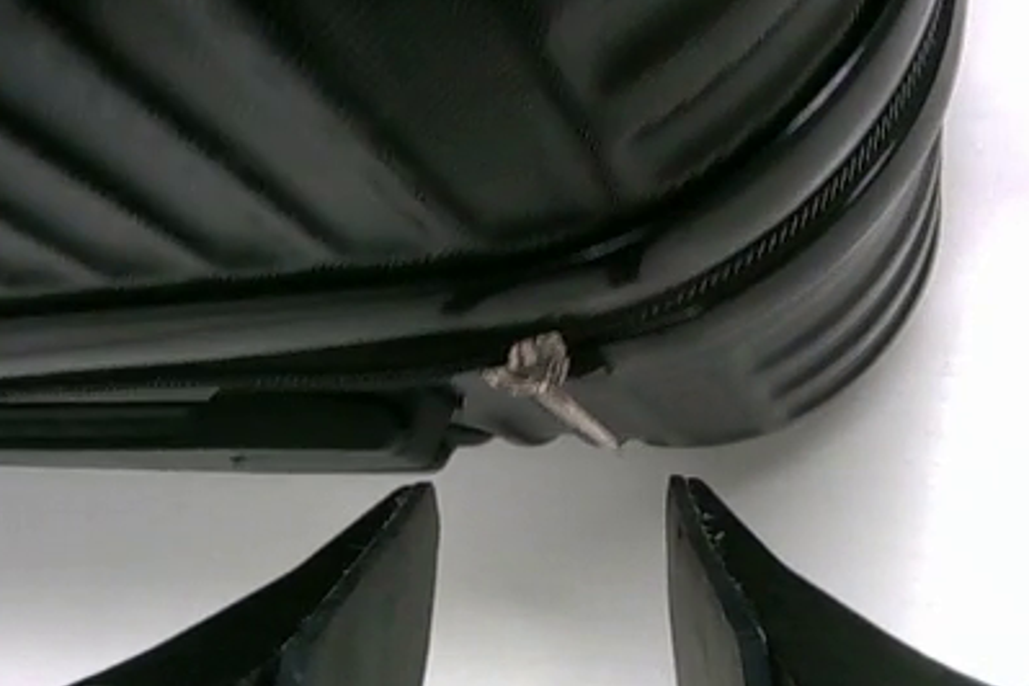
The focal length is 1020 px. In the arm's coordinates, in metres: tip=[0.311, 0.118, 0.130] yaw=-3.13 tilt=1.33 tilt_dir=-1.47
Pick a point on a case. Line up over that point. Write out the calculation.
Case: at (403, 6)
Spot straight below the gripper: (719, 635)
Error right in the picture: about 0.017 m, after correcting for the viewing angle (in raw pixels, the point is left of the landing spot)
Error up in the picture: about 0.020 m
Picture right, in the arm's axes = (cos(yaw), sin(yaw)) = (cos(-3.13), sin(-3.13)) = (-1.000, -0.012)
Picture up, in the arm's axes = (-sin(yaw), cos(yaw)) = (0.012, -1.000)
Move = error right * picture right + error up * picture up = 0.017 * (-1.000, -0.012) + 0.020 * (0.012, -1.000) = (-0.017, -0.020) m
Target = tip + move = (0.311, 0.118) + (-0.017, -0.020) = (0.294, 0.098) m
Distance to move = sqrt((-0.017)^2 + (-0.020)^2) = 0.026 m
Lined up to begin with (within 0.02 m)? 0.026 >= 0.02, so no
